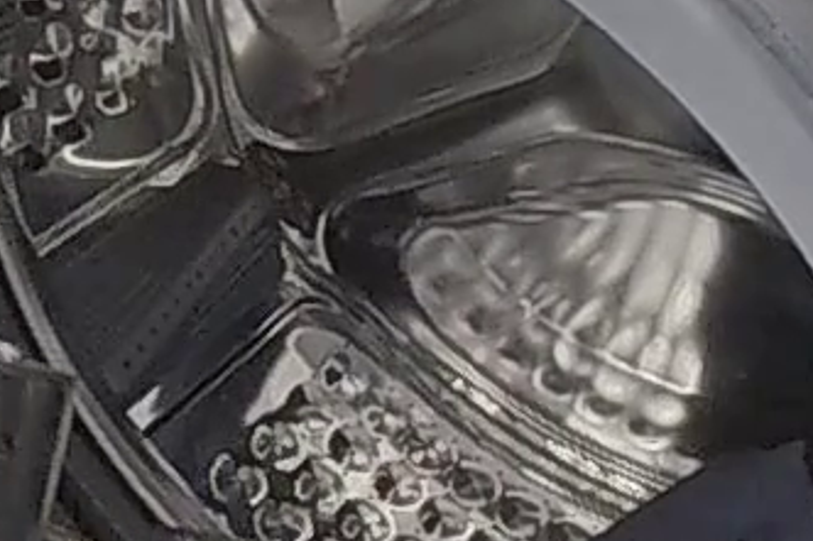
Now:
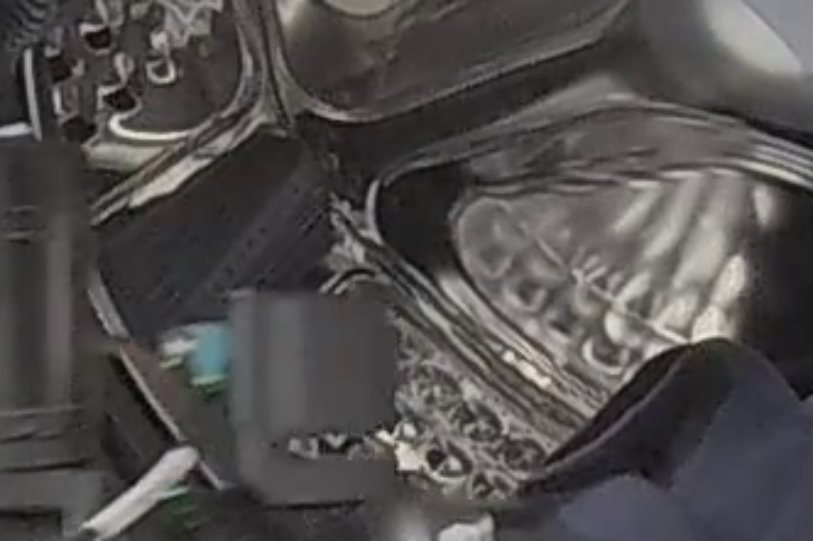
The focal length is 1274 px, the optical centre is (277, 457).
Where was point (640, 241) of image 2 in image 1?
[589, 269]
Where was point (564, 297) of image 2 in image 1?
[512, 325]
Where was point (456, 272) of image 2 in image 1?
[405, 302]
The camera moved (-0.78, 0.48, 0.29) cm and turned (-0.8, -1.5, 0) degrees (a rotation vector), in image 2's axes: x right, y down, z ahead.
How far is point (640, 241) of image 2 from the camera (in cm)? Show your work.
Match in image 1: (589, 269)
Lens distortion: too large to triangulate
Depth by eye ≈ 54.1 cm
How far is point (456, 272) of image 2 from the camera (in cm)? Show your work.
Match in image 1: (405, 302)
Lens distortion: small
Without the rotation = (405, 302) rotated by (0.8, 1.5, 0) degrees = (439, 283)
Parallax in x = 439 - 456 = -17 px
Pixels from centre = 439 - 277 = 162 px
Depth = (focal length × move right - pixels from centre × move ahead) / parallax = (1274 × (-0.78) - 162 × 0.29) / (-17) = (-993.72 - 46.98) / (-17) = -1040.7 / (-17) = 61.2 cm
